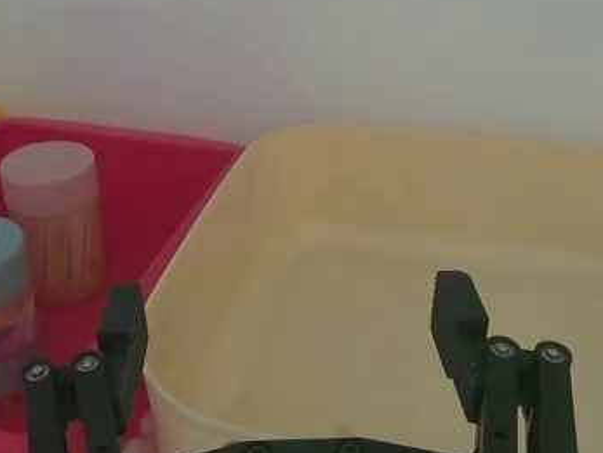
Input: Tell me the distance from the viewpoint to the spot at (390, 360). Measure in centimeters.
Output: 34.6 cm
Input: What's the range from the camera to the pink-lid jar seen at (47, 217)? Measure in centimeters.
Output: 34.6 cm
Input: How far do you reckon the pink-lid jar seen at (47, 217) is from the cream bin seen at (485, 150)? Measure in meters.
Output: 0.241 m
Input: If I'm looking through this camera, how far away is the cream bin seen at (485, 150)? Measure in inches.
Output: 15.3 in
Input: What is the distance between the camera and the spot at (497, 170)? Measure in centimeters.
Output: 39.1 cm
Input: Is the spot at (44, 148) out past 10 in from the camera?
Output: yep
